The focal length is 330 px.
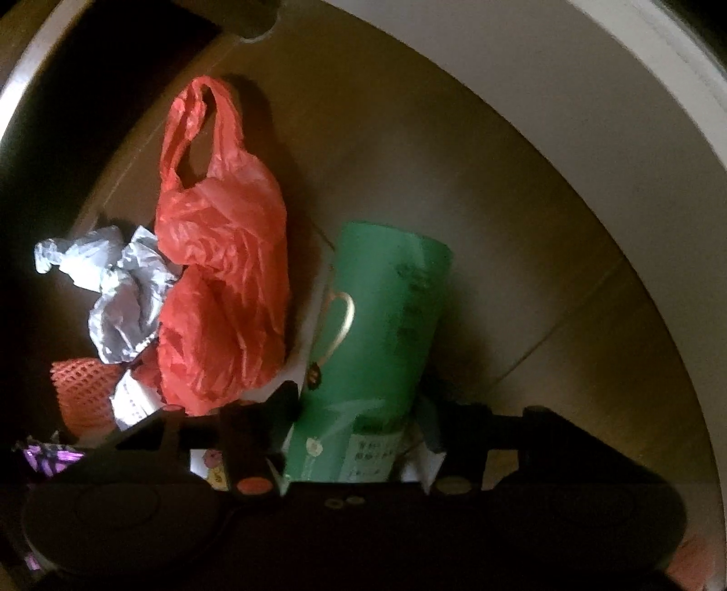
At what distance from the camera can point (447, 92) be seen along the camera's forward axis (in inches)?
7.09

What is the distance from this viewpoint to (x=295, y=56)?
19.9 cm

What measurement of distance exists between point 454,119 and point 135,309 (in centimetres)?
24.1

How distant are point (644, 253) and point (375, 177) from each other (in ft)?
0.550

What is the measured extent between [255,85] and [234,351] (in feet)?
0.644

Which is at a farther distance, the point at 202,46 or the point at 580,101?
the point at 202,46

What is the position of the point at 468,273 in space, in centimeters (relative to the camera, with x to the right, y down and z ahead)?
(6.3, -2.3, 18.7)

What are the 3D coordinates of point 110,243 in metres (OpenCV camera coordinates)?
(-0.193, -0.055, 0.209)

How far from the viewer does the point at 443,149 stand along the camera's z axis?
0.185 metres

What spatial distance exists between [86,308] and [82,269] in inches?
2.76

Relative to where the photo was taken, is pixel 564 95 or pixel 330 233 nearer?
pixel 564 95

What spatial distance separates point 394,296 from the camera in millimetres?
120

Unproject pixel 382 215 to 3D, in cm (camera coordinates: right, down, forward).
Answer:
(1.4, -5.8, 19.4)

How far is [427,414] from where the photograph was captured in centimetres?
10.7

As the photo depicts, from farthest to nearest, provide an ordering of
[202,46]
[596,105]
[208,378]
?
[202,46], [208,378], [596,105]

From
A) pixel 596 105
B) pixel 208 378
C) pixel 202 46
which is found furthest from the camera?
pixel 202 46

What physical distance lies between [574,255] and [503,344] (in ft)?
0.232

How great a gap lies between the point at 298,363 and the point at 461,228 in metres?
0.127

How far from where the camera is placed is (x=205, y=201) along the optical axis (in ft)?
0.573

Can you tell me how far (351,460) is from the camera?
4.63 inches

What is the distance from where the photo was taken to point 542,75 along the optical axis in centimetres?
10.2

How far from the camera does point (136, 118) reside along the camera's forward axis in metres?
0.215

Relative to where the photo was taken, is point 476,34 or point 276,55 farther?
point 276,55
